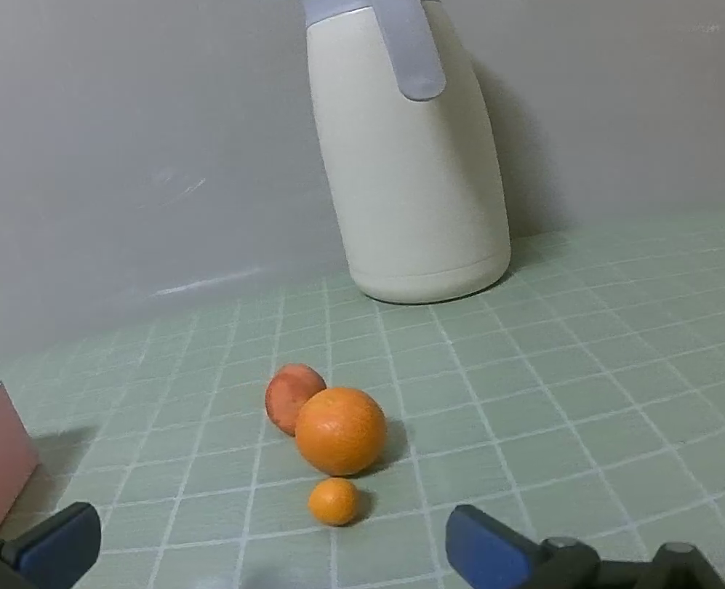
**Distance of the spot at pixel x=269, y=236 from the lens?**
roughly 49.5 cm

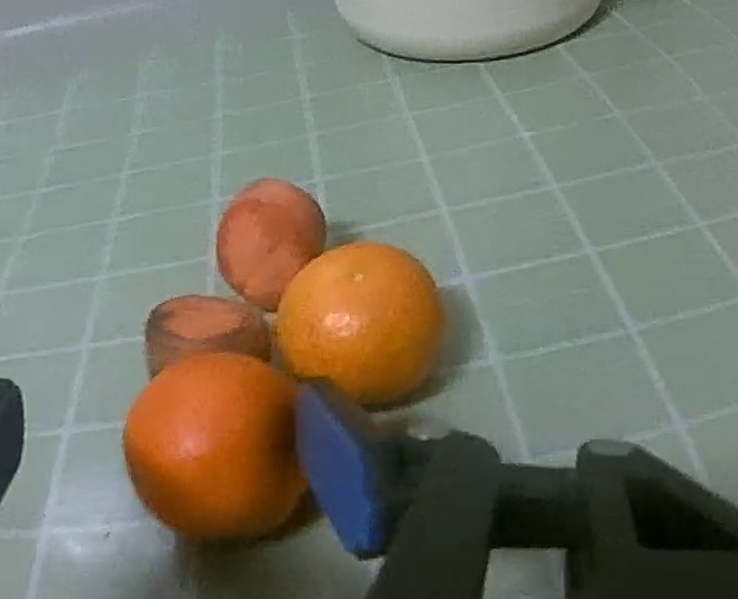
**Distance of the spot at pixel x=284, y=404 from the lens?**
roughly 16.2 cm

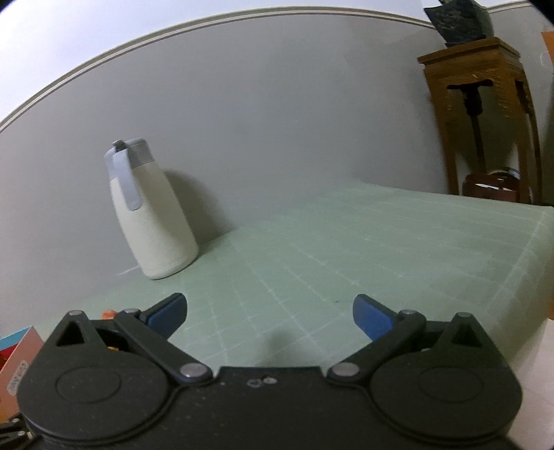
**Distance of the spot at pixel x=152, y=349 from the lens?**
roughly 6.4 cm

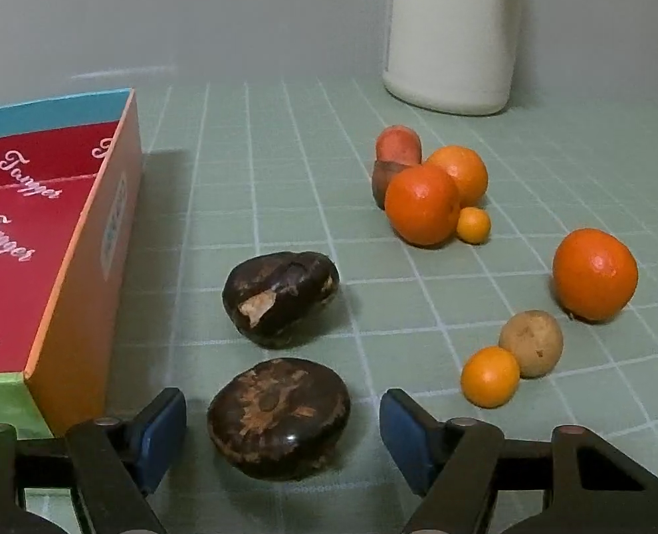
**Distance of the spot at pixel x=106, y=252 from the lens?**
roughly 18.2 cm

